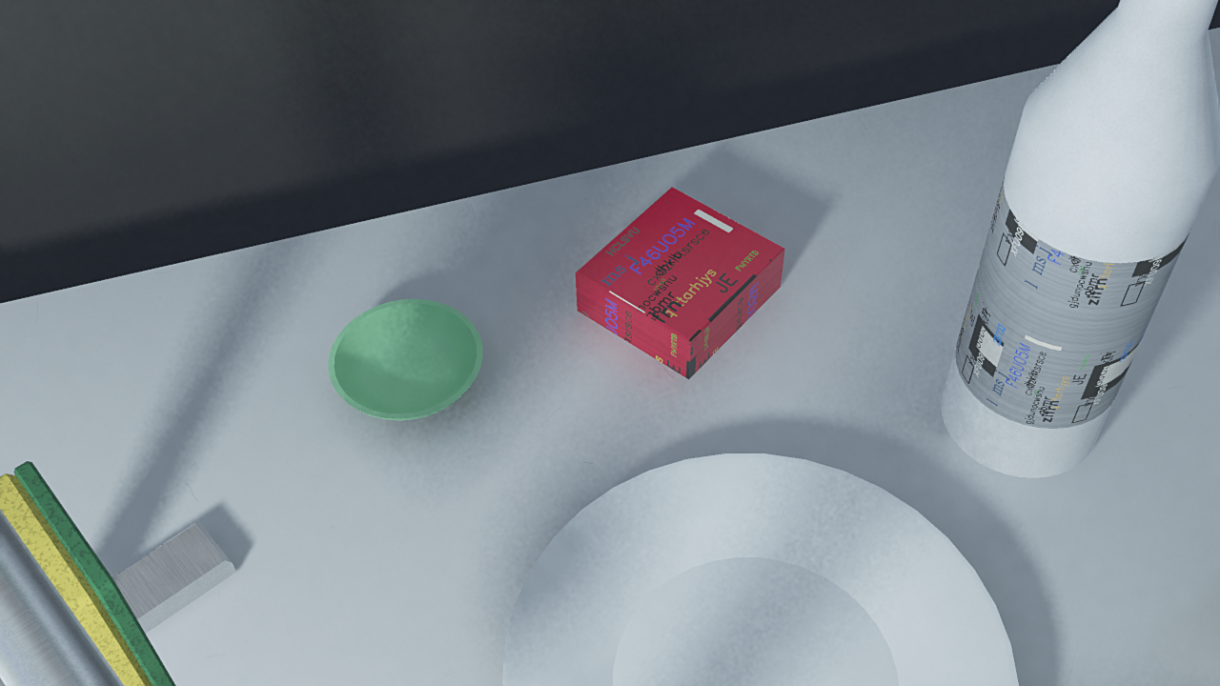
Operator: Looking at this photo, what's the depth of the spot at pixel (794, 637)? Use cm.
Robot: Approximately 59.1 centimeters.
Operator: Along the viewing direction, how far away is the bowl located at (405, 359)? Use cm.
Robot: Approximately 69.4 centimeters.
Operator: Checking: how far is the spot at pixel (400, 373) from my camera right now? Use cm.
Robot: Approximately 68.8 centimeters.
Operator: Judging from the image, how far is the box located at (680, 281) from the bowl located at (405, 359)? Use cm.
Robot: Approximately 14.6 centimeters.
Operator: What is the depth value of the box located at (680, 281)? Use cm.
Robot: Approximately 68.9 centimeters.
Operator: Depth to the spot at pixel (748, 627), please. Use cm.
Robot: Approximately 59.4 centimeters.
